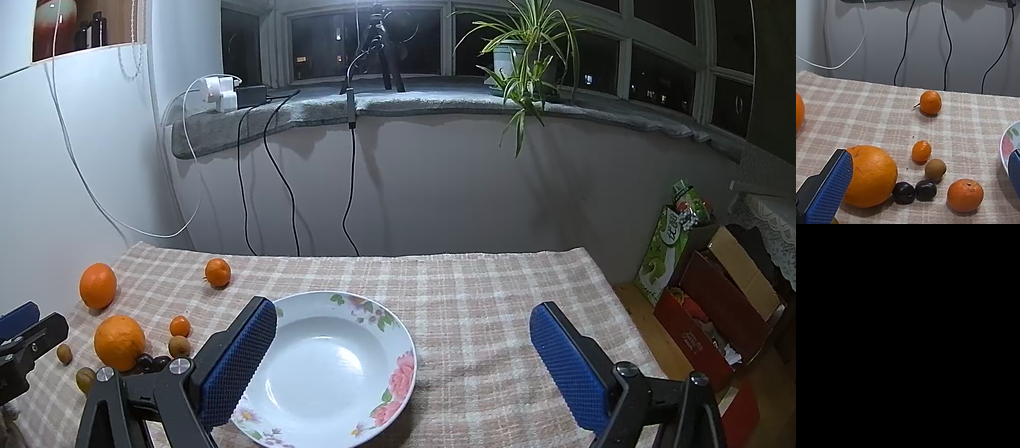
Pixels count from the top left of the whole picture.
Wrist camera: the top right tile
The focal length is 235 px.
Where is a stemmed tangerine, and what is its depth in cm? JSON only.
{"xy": [930, 102], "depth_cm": 36.2}
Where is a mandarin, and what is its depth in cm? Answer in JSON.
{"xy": [965, 195], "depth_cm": 22.2}
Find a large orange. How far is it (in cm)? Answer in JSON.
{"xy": [872, 180], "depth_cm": 20.4}
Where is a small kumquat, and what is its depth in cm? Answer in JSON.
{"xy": [921, 151], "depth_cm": 28.6}
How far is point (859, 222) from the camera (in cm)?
20.7
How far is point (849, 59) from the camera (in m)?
0.610
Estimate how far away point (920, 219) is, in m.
0.221
